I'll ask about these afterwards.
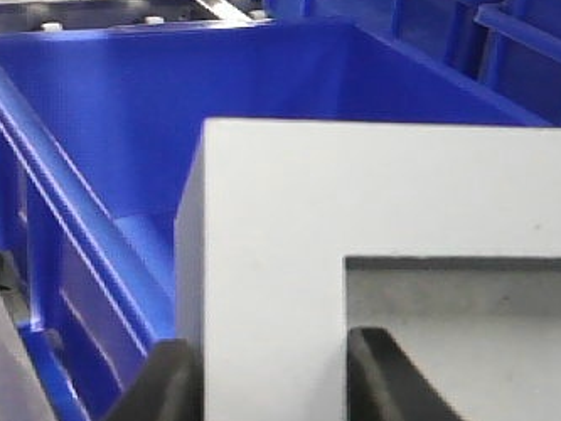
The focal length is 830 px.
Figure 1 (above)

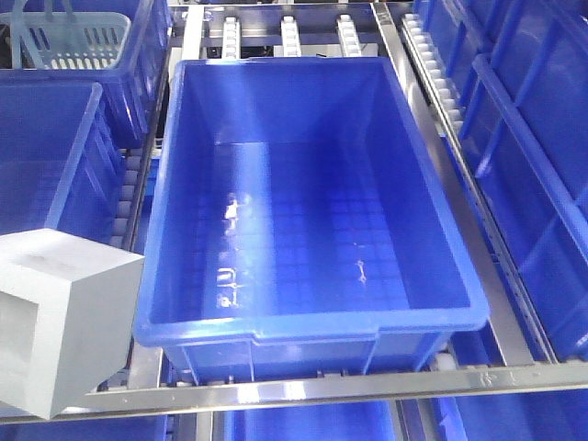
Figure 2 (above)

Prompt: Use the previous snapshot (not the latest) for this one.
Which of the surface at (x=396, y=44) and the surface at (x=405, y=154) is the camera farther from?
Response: The surface at (x=396, y=44)

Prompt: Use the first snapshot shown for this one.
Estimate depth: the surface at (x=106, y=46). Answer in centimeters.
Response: 62.9 cm

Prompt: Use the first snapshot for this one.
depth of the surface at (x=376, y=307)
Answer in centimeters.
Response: 12.9 cm

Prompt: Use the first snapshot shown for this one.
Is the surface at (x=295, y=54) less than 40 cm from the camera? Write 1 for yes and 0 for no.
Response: 0

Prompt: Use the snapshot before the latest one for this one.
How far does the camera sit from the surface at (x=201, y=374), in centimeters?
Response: 11.3 cm

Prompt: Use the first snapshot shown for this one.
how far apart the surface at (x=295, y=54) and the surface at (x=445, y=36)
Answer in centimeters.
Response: 26.3 cm

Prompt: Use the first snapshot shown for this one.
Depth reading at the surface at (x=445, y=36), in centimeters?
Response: 92.1 cm

